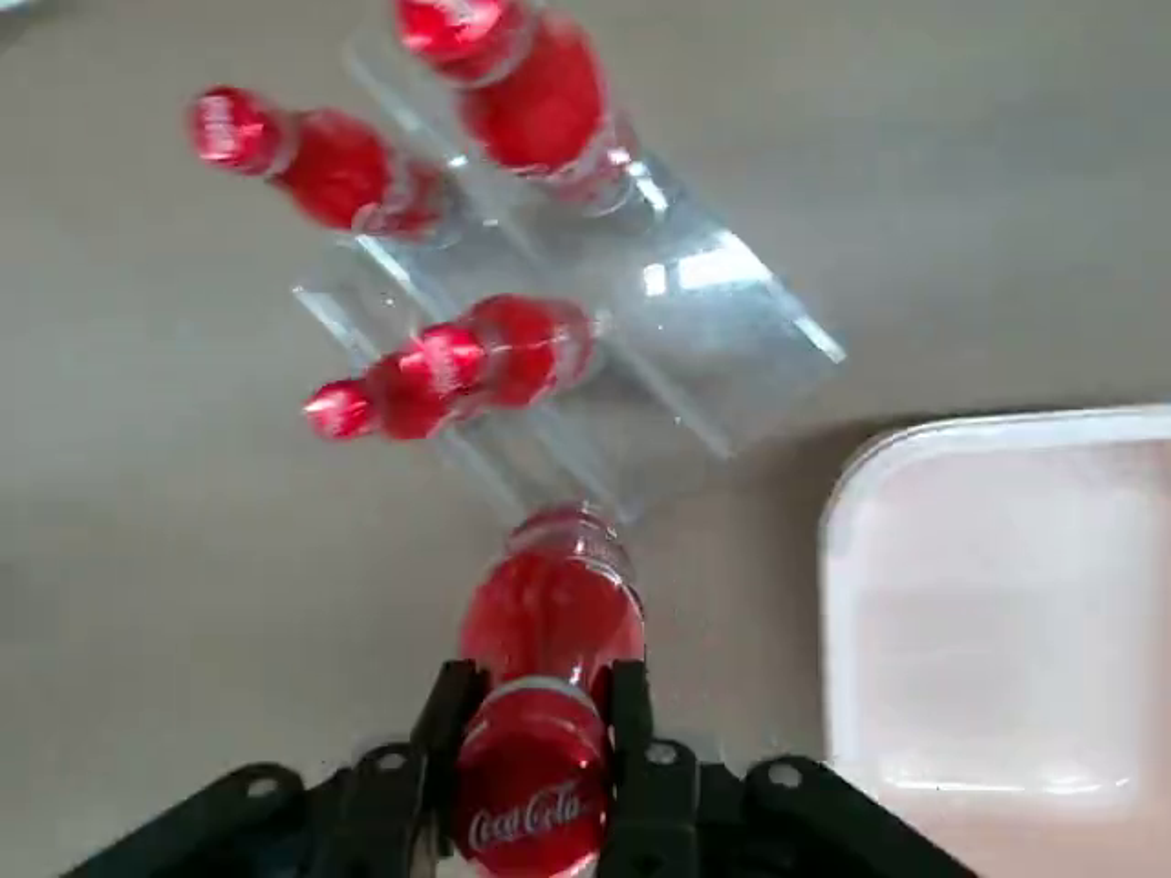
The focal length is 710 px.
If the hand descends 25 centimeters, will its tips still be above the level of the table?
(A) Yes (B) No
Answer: A
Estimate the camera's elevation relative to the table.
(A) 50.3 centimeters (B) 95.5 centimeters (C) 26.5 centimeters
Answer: A
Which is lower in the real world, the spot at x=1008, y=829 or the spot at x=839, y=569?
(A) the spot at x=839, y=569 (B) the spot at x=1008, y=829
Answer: B
